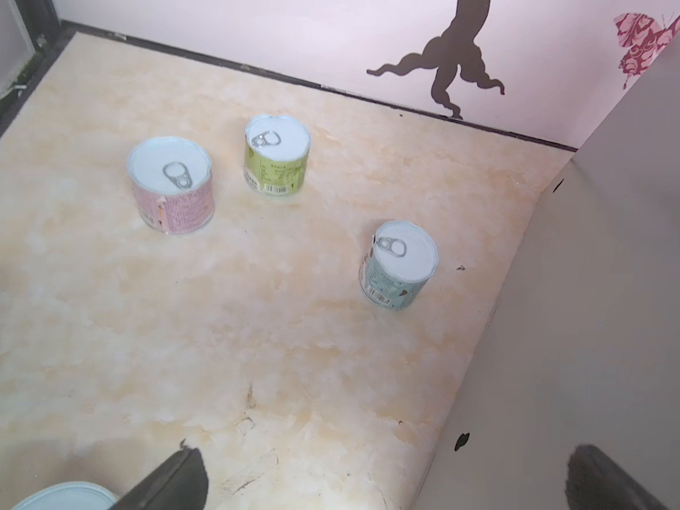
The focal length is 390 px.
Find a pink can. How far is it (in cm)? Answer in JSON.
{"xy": [167, 162], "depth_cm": 38.3}
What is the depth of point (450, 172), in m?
0.605
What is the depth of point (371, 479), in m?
0.341
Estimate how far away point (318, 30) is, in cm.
59.2
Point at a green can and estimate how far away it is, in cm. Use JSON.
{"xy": [279, 138], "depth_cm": 44.8}
